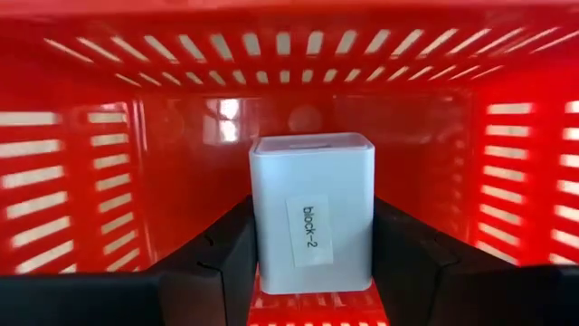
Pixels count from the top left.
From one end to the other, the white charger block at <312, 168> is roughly 0.05 meters.
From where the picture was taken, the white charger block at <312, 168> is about 0.08 meters away.
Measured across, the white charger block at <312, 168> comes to 0.04 meters.
